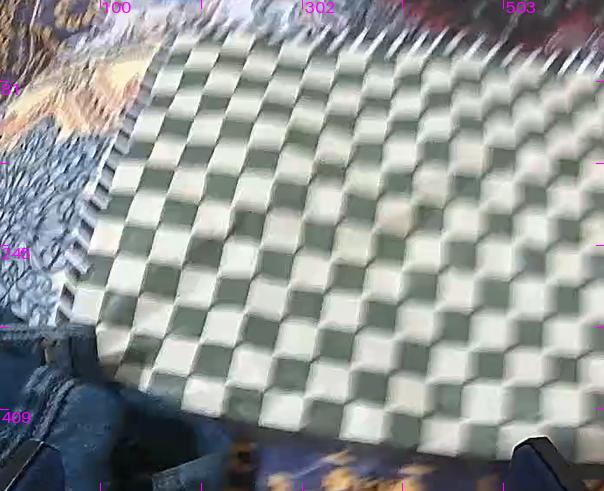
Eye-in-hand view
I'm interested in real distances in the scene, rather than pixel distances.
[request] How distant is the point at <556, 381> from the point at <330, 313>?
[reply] around 9.3cm
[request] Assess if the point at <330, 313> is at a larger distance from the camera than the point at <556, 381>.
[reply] yes
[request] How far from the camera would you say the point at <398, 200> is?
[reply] around 22.6cm
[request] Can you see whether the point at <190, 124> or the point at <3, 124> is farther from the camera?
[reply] the point at <3, 124>
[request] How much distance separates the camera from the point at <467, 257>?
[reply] around 21.2cm
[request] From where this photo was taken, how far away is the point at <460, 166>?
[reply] around 22.8cm
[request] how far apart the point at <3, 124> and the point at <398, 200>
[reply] around 25.2cm
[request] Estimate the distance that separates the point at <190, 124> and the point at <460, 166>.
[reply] around 12.6cm
